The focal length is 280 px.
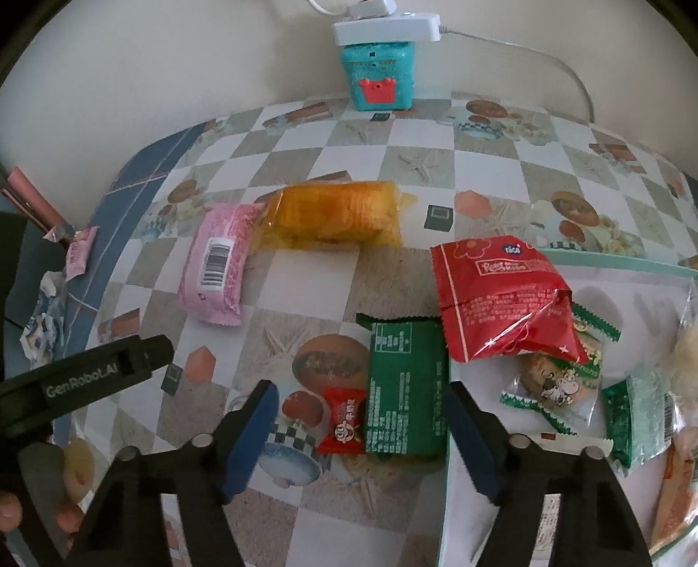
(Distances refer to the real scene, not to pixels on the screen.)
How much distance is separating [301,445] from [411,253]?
14.4 cm

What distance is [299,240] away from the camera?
199mm

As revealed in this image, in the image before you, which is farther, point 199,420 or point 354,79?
point 354,79

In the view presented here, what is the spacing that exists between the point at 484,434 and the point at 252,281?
0.185 meters

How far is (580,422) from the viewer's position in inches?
4.07

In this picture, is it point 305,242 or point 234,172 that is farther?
point 234,172

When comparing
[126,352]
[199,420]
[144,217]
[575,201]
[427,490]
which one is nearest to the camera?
[126,352]

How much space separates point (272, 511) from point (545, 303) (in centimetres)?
19.0

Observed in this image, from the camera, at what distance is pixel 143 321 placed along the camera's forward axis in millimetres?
216

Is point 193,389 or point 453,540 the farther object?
point 193,389

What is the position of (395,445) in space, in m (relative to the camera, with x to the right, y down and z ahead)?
(0.021, 0.075, 0.115)

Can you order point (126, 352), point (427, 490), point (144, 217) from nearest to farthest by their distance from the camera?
1. point (126, 352)
2. point (427, 490)
3. point (144, 217)

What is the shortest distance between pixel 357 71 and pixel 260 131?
151 mm

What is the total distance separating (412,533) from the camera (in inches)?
4.22

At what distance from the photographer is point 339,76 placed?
0.316 metres

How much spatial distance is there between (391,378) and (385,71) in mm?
298

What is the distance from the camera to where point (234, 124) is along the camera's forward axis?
0.358 metres

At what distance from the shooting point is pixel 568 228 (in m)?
0.175

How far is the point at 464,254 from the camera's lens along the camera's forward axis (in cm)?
12.7

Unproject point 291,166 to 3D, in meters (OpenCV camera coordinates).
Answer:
(-0.059, -0.121, 0.268)

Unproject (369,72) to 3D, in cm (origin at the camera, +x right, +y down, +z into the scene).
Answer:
(2.0, -23.3, 24.5)

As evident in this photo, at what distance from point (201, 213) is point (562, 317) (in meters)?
0.318

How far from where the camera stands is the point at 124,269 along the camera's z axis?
261 millimetres
